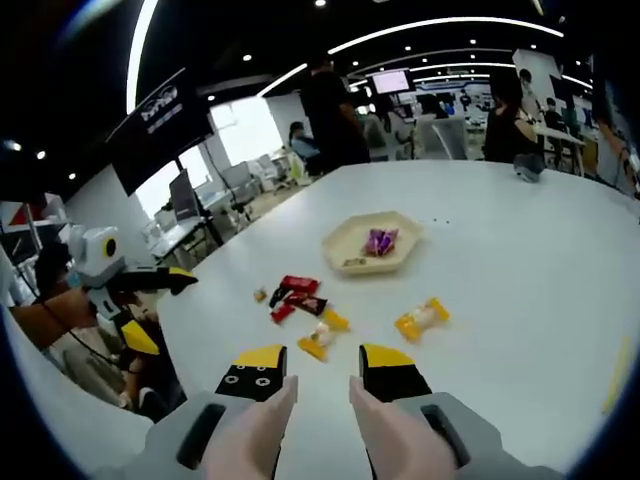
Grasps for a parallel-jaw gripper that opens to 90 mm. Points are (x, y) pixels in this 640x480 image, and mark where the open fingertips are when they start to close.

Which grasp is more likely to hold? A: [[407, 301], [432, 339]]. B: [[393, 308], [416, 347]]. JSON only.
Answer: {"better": "A", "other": "slips"}

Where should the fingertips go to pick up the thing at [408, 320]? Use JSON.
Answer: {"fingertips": [[409, 301], [435, 336]]}

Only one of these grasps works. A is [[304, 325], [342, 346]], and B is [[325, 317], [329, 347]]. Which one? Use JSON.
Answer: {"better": "A", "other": "too_narrow"}

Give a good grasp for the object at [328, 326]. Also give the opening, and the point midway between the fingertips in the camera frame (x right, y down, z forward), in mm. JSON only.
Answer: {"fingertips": [[308, 321], [342, 346]], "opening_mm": 78, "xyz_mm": [2, 128, 298]}

